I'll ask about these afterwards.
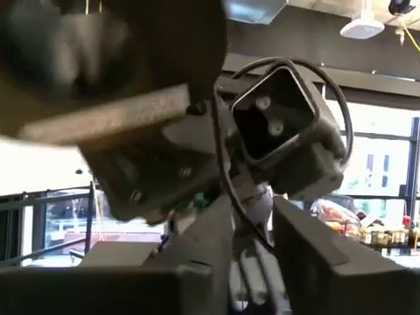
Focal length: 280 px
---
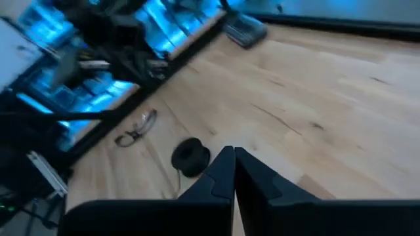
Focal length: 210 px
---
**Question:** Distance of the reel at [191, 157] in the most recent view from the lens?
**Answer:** The depth is 0.38 m.

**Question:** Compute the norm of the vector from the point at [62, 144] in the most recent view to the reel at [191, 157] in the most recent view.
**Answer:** I'd say 0.53 m.

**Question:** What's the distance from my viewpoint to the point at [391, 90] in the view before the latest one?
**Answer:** Approximately 3.49 m.

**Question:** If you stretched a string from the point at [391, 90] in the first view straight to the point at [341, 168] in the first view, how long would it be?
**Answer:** They're about 4.14 m apart.

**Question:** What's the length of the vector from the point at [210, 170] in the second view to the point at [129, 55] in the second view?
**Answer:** ~0.41 m

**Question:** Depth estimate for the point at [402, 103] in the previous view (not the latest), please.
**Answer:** It's roughly 3.61 m from the lens.

